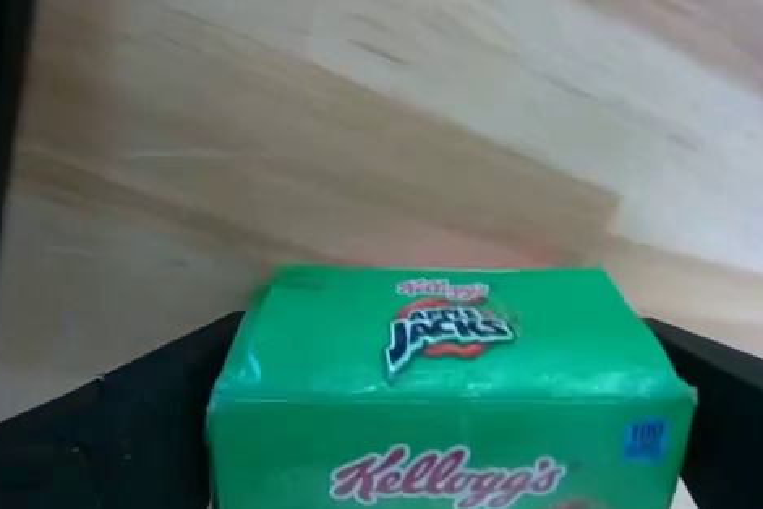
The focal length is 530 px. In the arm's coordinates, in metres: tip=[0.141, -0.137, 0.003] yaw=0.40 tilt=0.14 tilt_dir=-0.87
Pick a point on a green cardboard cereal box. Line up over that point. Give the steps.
Green cardboard cereal box: pixel (443, 401)
Spot straight below the gripper: (443, 336)
Gap right in the image ≈ -0.004 m
Gap up in the image ≈ 0.011 m (measured parallel to the ground, though from here the point appears below the landing spot)
Image right, in the arm's axes = (cos(yaw), sin(yaw)) = (cos(0.40), sin(0.40)) = (0.921, 0.389)
Image up, in the arm's axes = (-sin(yaw), cos(yaw)) = (-0.389, 0.921)
Move = gap right × image right + gap up × image up = -0.004 × (0.921, 0.389) + 0.011 × (-0.389, 0.921) = (-0.008, 0.009) m
Goal = tip + move = (0.141, -0.137) + (-0.008, 0.009) = (0.133, -0.128) m
Length of the move = √((-0.008)² + 0.009²) = 0.012 m
Lined up already (within 0.02 m)? 0.012 < 0.02, so yes
